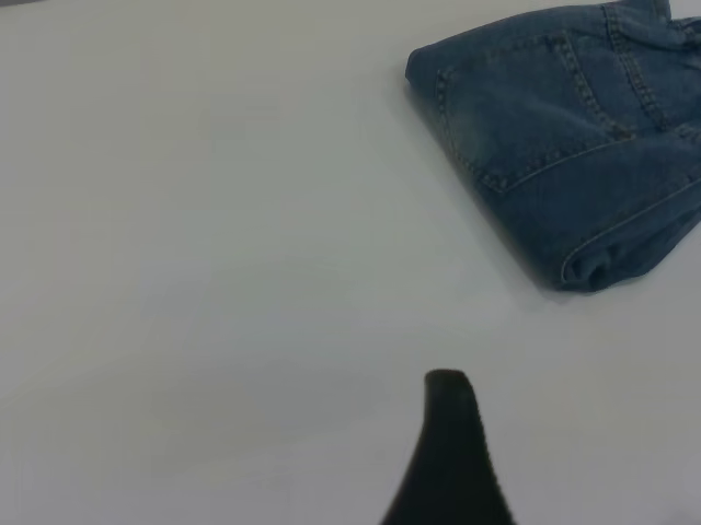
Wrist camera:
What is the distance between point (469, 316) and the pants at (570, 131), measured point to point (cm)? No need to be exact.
~16 cm
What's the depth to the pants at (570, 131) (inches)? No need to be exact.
Roughly 20 in.
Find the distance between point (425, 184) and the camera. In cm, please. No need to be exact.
54 cm, roughly.
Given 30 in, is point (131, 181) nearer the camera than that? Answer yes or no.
Yes.
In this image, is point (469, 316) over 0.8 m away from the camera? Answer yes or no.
No.
